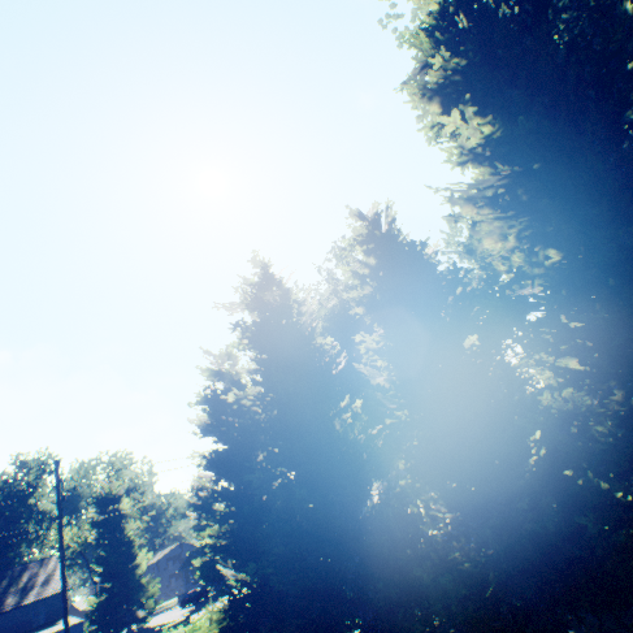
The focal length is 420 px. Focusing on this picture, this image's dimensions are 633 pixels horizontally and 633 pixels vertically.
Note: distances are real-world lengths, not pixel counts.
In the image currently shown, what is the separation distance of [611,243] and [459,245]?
15.6 meters

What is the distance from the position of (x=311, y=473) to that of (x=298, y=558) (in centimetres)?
279

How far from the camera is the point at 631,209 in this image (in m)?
7.57

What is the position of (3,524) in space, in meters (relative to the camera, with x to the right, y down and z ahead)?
(-40.02, 26.80, 57.92)

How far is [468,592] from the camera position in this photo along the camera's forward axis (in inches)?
331

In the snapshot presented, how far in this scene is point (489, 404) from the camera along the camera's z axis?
9634mm

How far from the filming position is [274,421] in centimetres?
1351

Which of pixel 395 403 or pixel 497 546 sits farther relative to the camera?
pixel 395 403

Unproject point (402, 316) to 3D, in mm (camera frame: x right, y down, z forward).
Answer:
(2449, -3, 11472)

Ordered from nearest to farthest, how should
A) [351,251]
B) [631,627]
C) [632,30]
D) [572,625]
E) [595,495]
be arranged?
[595,495] < [632,30] < [631,627] < [572,625] < [351,251]

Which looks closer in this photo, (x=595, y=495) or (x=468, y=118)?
(x=595, y=495)

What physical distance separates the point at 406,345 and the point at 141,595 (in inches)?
1891

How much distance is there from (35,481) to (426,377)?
76.0m

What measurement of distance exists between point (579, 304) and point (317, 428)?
900 cm

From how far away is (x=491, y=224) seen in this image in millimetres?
9086

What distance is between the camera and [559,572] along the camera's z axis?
25.0ft

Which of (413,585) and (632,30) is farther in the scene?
(413,585)

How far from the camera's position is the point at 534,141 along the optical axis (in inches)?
306

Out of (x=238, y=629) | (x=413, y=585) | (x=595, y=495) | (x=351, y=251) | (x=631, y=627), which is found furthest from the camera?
(x=351, y=251)

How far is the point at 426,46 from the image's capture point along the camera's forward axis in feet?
32.8

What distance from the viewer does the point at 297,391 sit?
556 inches

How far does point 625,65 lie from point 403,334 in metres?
7.50

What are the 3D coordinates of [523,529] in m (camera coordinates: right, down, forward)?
(4.05, 4.14, 7.84)
